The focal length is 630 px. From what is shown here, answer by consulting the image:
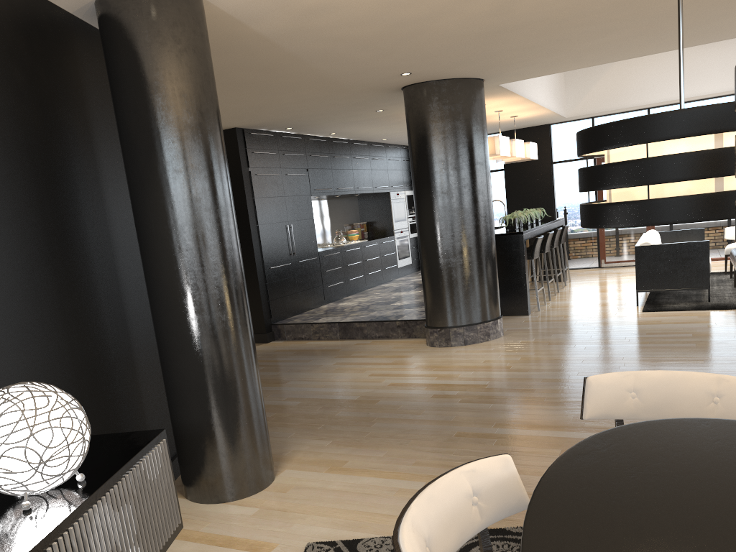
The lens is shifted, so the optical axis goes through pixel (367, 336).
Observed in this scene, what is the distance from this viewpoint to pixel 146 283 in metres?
3.51

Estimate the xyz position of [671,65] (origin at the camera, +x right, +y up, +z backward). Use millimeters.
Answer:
(4902, 4387, -10242)

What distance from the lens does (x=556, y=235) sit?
31.2 feet

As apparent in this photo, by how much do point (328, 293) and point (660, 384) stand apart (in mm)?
7571

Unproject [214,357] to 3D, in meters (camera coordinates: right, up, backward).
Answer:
(-0.84, -0.11, -3.48)

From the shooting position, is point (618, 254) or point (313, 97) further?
point (618, 254)

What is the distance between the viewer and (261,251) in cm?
825

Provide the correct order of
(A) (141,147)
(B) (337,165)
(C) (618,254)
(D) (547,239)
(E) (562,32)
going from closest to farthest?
1. (A) (141,147)
2. (E) (562,32)
3. (D) (547,239)
4. (B) (337,165)
5. (C) (618,254)

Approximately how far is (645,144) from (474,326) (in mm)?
5301

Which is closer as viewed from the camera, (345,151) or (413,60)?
(413,60)

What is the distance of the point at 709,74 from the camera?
10.1 meters

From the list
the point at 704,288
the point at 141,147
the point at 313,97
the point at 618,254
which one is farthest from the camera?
the point at 618,254

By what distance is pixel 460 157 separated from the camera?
21.4 ft

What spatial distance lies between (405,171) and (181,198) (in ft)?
31.9

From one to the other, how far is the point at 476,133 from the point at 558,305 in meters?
3.04

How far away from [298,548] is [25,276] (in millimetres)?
1737

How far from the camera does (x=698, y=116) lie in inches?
56.7

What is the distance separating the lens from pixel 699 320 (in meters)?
6.77

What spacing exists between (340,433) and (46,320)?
7.39 ft

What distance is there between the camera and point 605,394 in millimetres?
2461

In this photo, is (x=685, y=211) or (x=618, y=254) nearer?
(x=685, y=211)

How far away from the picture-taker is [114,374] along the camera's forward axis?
11.3 ft

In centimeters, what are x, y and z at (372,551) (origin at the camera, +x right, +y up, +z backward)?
(2, -98, -289)
